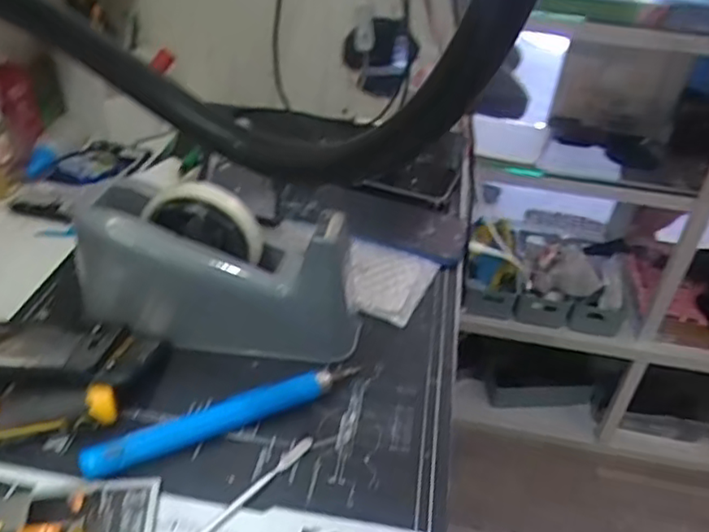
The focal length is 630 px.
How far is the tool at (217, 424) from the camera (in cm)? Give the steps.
Edges: (78, 469), (360, 367)
Real size across the line of sight ≈ 19.5 cm
Apparent size = √((360 - 78)² + (469 - 367)²) = 300 px
Distance = focal length · real size / apparent size = 630 · 19.5 / 300 = 41.0 cm
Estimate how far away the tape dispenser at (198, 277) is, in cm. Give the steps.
Edges: (77, 243), (362, 323)
Real size across the line of sight ≈ 21.3 cm
Apparent size = √((362 - 77)² + (323 - 243)²) = 296 px
Distance = focal length · real size / apparent size = 630 · 21.3 / 296 = 45.3 cm
